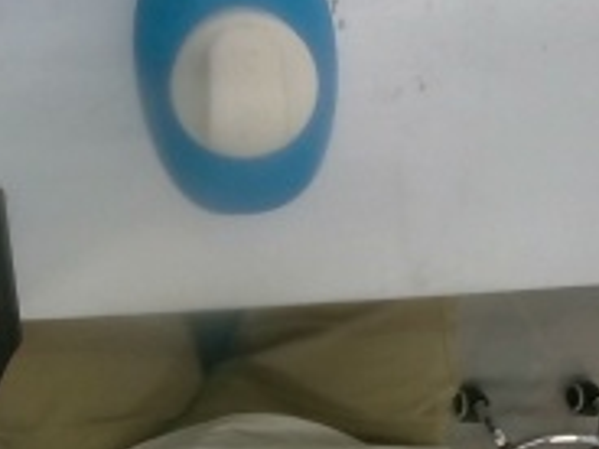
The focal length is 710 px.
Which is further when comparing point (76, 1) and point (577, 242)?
point (577, 242)

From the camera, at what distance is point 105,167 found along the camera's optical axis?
35.8cm

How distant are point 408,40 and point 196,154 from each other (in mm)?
220

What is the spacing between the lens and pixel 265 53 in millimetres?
144

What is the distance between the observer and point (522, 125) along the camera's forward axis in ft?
1.246

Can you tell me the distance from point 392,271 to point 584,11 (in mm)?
169

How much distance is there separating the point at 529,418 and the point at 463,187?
1.172 metres

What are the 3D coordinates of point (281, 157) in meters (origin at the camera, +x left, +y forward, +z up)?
(0.005, 0.167, 0.016)

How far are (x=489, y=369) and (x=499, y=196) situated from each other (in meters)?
1.061

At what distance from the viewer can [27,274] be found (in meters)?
0.377

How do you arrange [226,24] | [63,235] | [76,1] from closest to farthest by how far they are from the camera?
1. [226,24]
2. [76,1]
3. [63,235]

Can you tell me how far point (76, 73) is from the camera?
0.336 m

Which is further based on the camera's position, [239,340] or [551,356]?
[551,356]

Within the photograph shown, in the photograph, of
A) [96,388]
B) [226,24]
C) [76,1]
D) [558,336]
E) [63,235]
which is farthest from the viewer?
[558,336]

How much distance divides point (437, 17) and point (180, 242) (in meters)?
0.177

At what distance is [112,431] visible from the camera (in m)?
0.525

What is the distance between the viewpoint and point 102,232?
373mm

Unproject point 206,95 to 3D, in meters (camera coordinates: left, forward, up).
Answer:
(0.020, 0.147, 0.027)

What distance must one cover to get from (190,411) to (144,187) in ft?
0.860

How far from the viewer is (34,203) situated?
0.360 metres

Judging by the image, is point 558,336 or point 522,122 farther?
point 558,336

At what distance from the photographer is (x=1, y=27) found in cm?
32.1

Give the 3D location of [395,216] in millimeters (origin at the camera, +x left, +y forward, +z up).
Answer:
(-51, 393, 5)
